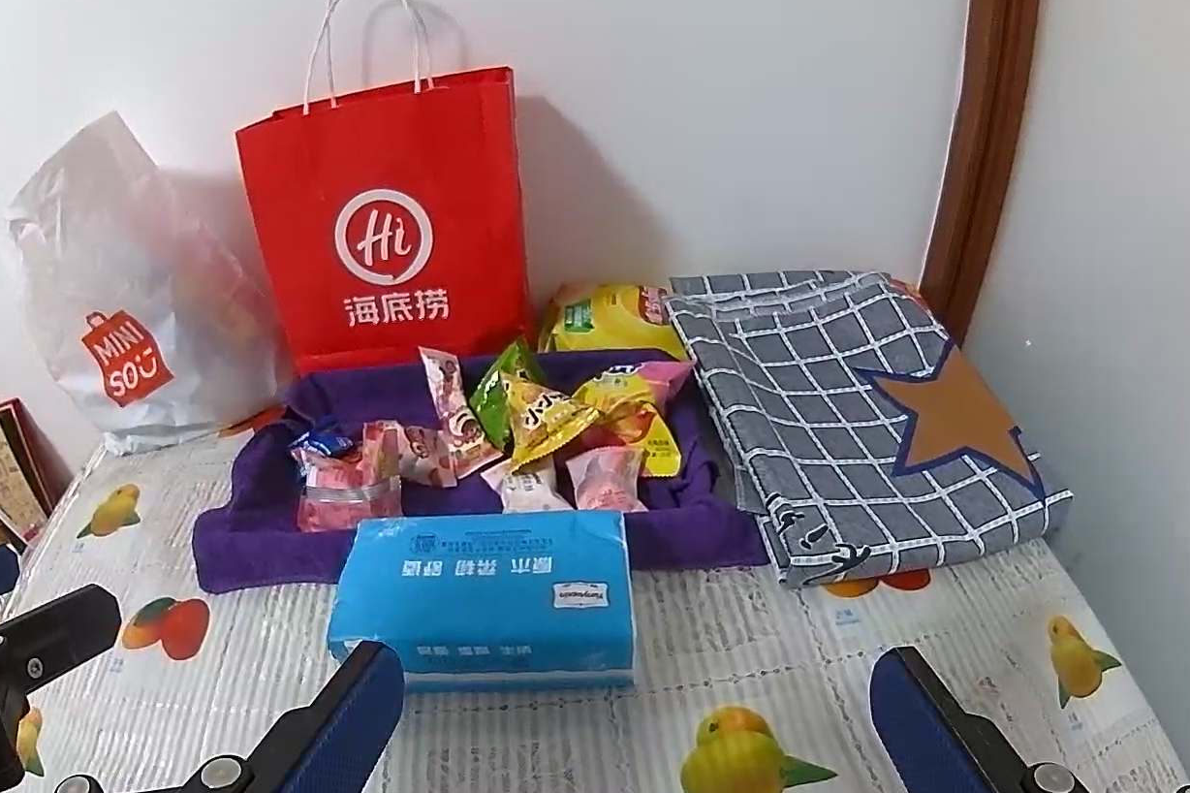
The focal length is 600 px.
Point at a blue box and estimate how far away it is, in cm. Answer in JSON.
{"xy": [478, 600], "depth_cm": 27.6}
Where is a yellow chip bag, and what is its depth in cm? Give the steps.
Position in the image: (542, 416)
Edges: (509, 421), (597, 411)
Size in pixels = sqrt((597 - 509)**2 + (421 - 411)**2) = 89 px
Physical size ~ 6.1 cm
Depth = focal length * physical size / size in pixels = 600 * 6.1 / 89 = 41.1 cm
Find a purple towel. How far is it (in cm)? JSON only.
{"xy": [246, 543], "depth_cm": 32.6}
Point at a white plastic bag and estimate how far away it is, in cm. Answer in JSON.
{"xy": [149, 320], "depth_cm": 36.7}
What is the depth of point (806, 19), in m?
0.415
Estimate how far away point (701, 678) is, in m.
0.313
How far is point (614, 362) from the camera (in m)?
0.502
